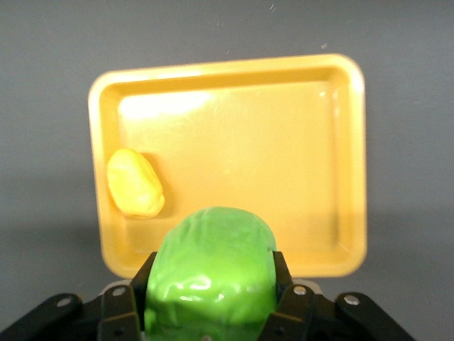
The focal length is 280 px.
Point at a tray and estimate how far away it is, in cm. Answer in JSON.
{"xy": [260, 136], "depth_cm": 35.5}
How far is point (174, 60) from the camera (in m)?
0.36
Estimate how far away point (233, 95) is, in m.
0.35
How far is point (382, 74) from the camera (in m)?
0.34
